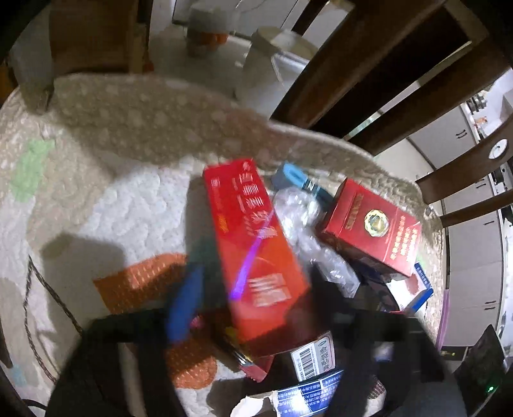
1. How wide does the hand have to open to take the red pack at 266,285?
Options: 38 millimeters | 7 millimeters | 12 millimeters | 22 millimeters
38 millimeters
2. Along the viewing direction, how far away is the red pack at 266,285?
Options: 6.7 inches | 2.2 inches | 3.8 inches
3.8 inches
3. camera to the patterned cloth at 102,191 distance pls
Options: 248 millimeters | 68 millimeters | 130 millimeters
130 millimeters
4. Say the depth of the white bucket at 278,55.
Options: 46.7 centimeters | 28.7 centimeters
46.7 centimeters
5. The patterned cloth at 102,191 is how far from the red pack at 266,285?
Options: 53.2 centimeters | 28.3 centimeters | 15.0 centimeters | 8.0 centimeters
15.0 centimeters
